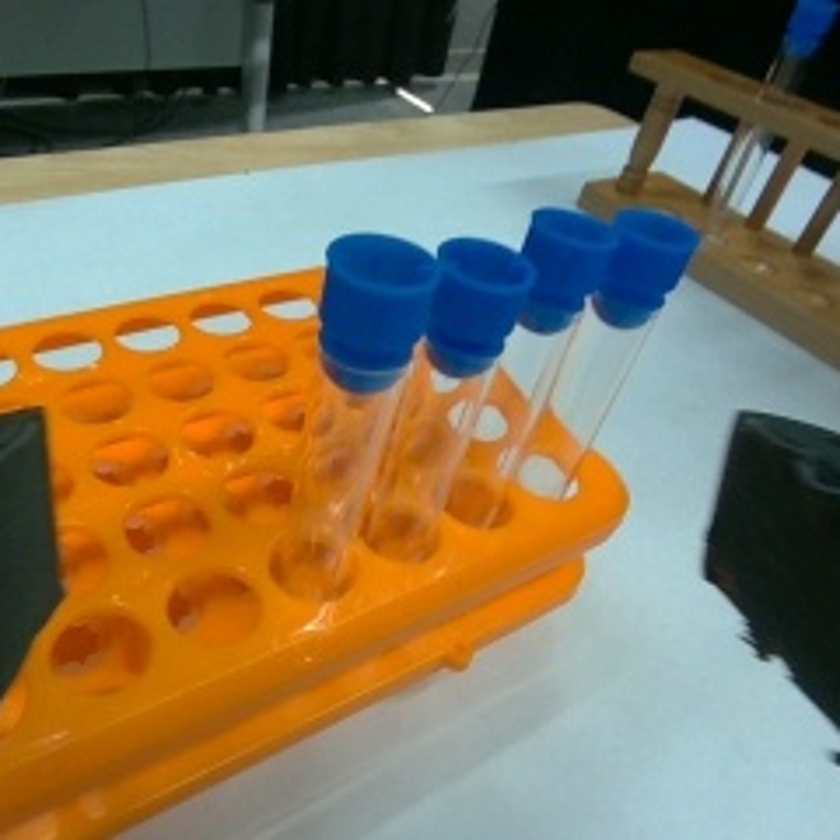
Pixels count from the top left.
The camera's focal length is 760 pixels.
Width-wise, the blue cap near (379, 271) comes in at 1.5 cm.
